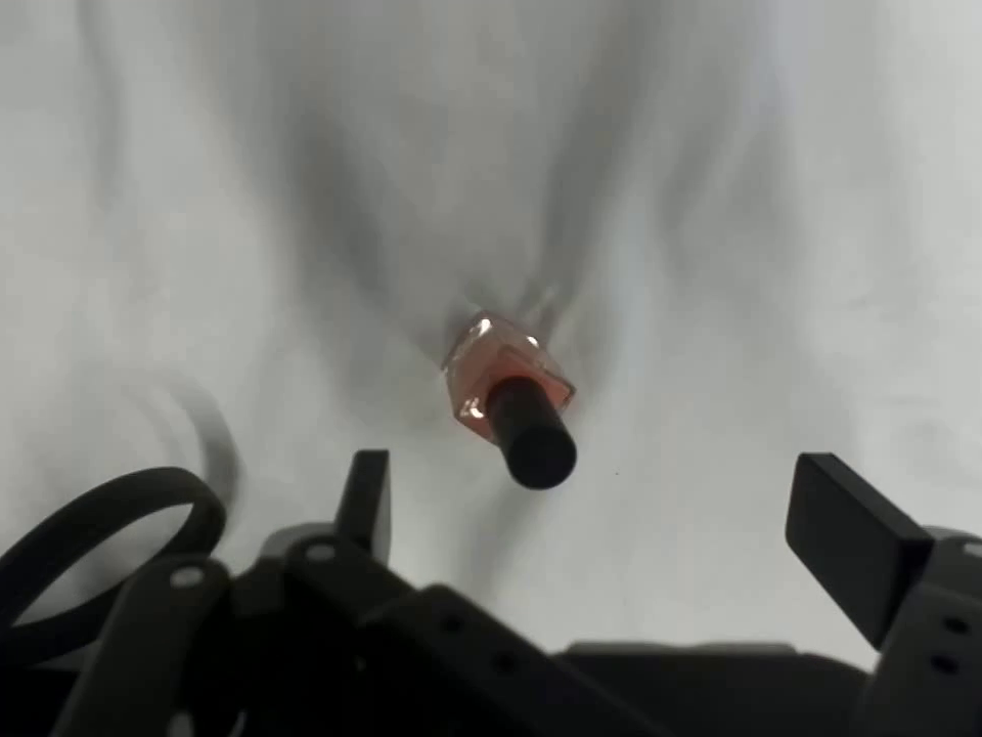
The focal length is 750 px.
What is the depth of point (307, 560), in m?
0.11
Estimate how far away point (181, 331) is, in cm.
24.2
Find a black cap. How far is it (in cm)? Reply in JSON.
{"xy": [532, 436], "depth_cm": 18.0}
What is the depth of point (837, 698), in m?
0.09
